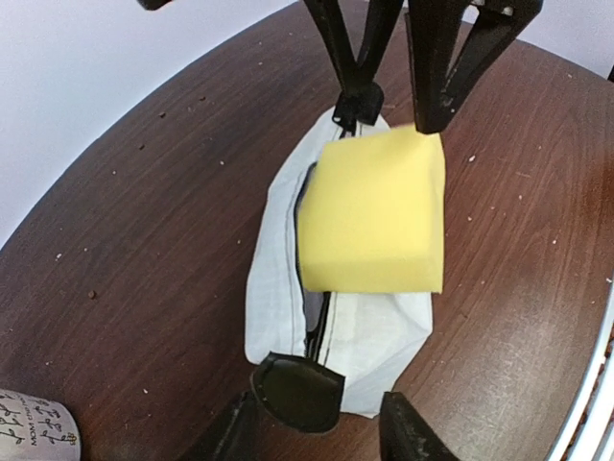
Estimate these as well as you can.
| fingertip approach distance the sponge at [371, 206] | 7.4 centimeters. |
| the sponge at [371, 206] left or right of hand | Right. |
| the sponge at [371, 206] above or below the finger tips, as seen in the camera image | Above. |
